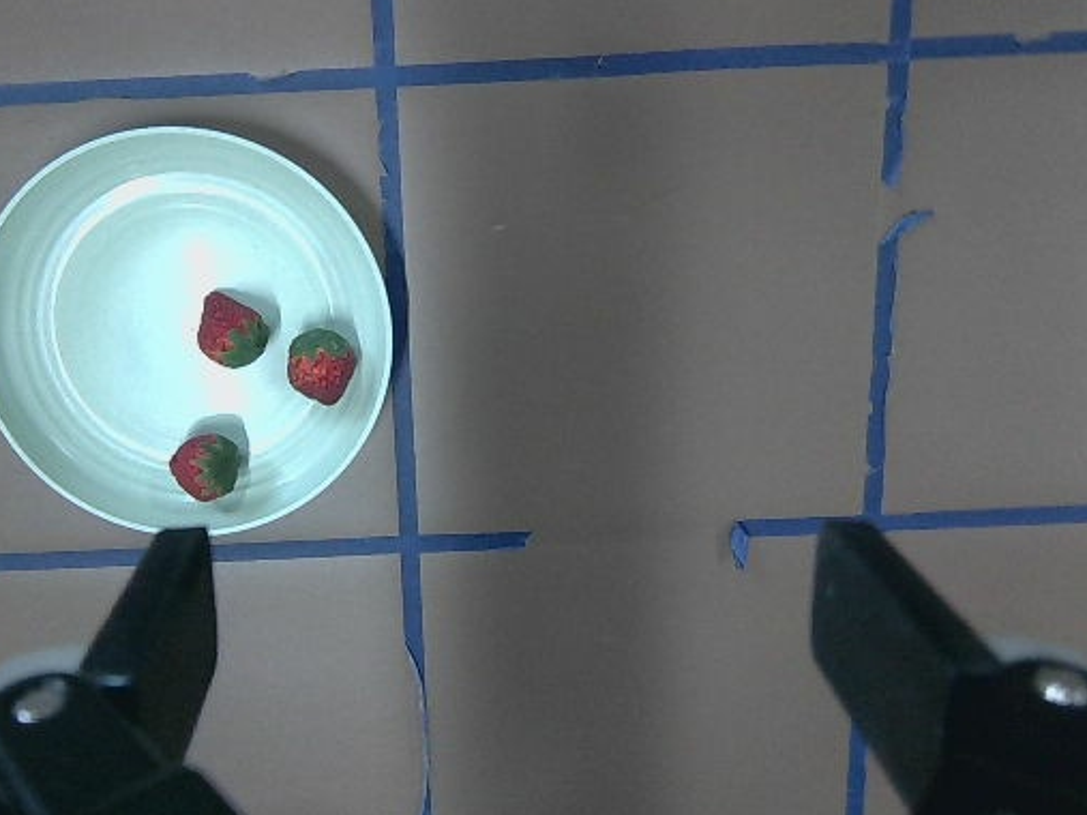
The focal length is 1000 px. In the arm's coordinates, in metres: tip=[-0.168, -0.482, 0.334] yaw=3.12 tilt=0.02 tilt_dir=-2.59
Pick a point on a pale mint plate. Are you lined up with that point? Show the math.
Pale mint plate: pixel (101, 260)
Spot straight below the gripper: (466, 253)
Offset right in the image ≈ -0.174 m
Offset up in the image ≈ -0.001 m
Image right, in the arm's axes = (cos(yaw), sin(yaw)) = (cos(3.12), sin(3.12)) = (-1.000, 0.022)
Image up, in the arm's axes = (-sin(yaw), cos(yaw)) = (-0.022, -1.000)
Move = offset right × image right + offset up × image up = -0.174 × (-1.000, 0.022) + (-0.001) × (-0.022, -1.000) = (0.174, -0.003) m
Goal = tip + move = (-0.168, -0.482) + (0.174, -0.003) = (0.006, -0.485) m
Distance to move = √(0.174² + (-0.003)²) = 0.174 m
Lined up (within 0.02 m)? 0.174 ≥ 0.02, so no
